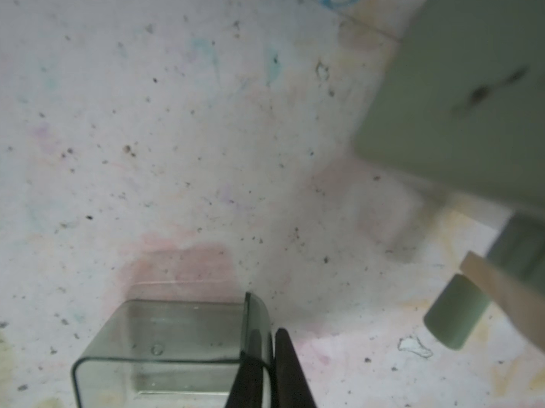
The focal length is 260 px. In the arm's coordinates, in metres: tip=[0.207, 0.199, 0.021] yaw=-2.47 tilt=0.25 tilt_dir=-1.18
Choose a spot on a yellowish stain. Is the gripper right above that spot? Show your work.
Yellowish stain: pixel (544, 376)
Spot straight below the gripper: (265, 327)
Gap right in the image: about 0.139 m
Gap up in the image: about -0.036 m
Image right, in the arm's axes = (cos(yaw), sin(yaw)) = (cos(-2.47), sin(-2.47)) = (-0.783, -0.622)
Image up, in the arm's axes = (-sin(yaw), cos(yaw)) = (0.622, -0.783)
Move = gap right * image right + gap up * image up = 0.139 * (-0.783, -0.622) + (-0.036) * (0.622, -0.783) = (-0.131, -0.058) m
Goal = tip + move = (0.207, 0.199) + (-0.131, -0.058) = (0.076, 0.141) m
Length of the move = sqrt((-0.131)^2 + (-0.058)^2) = 0.143 m
Lined up (within 0.02 m)? 0.143 >= 0.02, so no
